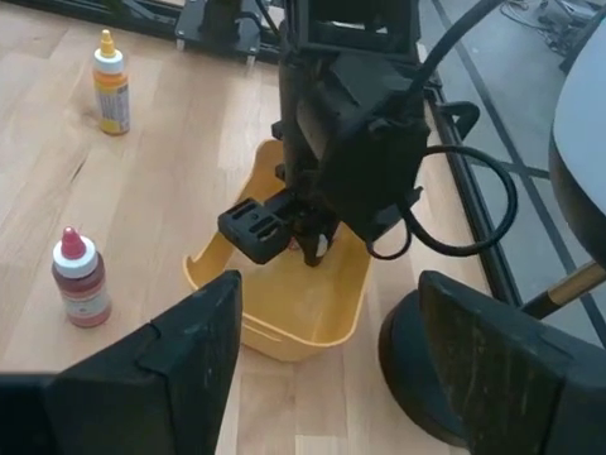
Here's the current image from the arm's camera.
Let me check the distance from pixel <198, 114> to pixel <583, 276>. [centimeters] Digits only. 45.1
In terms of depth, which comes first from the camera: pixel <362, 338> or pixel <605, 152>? pixel <605, 152>
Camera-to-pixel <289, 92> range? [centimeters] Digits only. 27.1
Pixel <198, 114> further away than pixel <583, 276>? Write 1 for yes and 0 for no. 1
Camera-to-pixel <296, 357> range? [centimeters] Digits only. 33.9
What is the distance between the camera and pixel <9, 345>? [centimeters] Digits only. 31.1
